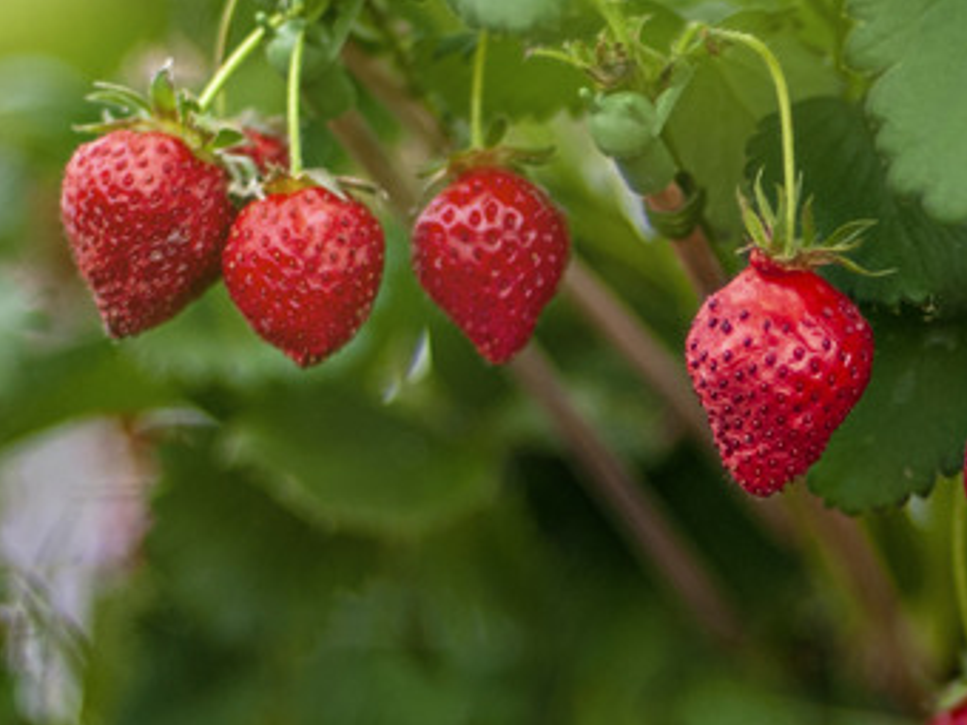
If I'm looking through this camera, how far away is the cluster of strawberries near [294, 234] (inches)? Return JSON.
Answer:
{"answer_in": 13.3}
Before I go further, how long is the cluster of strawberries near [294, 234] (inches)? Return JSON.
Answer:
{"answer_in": 2.6}
